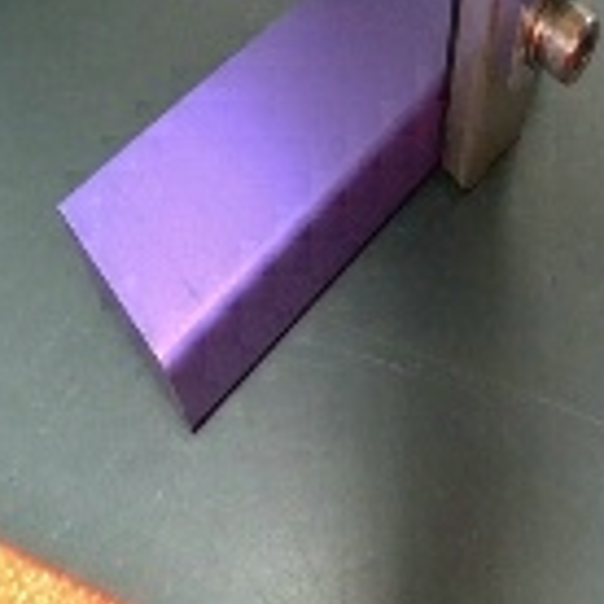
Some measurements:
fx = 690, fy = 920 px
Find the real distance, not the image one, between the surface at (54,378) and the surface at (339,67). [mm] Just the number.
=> 66
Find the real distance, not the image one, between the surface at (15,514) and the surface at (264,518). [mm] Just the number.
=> 41
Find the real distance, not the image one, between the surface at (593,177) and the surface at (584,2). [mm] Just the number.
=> 41
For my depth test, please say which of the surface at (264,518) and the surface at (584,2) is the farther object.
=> surface at (584,2)
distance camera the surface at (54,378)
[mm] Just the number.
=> 130
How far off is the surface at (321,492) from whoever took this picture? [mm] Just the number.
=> 116
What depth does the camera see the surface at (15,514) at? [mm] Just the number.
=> 121
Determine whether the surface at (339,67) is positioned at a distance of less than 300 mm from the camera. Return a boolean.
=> True
